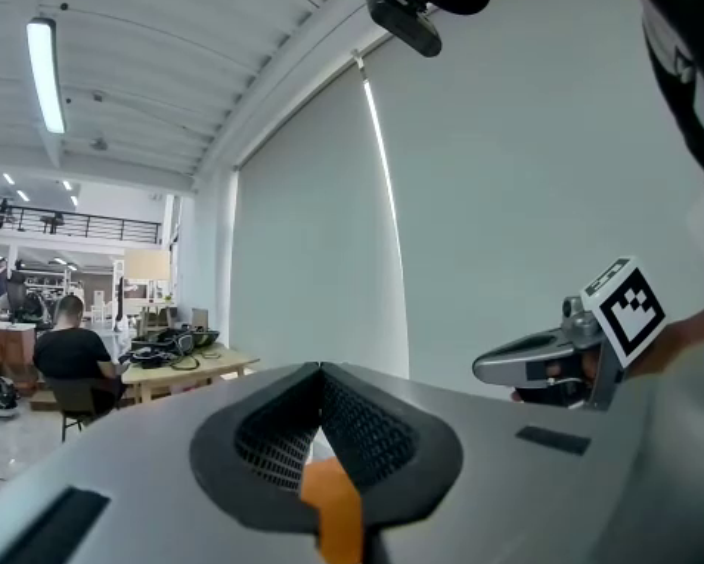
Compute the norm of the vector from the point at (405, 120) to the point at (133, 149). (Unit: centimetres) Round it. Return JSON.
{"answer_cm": 293}
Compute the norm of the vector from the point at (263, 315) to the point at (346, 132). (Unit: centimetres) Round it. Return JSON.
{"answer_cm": 141}
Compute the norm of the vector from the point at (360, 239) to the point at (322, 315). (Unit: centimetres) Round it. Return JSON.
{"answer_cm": 48}
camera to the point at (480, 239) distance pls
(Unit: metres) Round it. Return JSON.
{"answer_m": 0.77}
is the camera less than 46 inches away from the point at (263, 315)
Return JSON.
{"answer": false}
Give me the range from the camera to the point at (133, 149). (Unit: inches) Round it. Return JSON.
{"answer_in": 61}
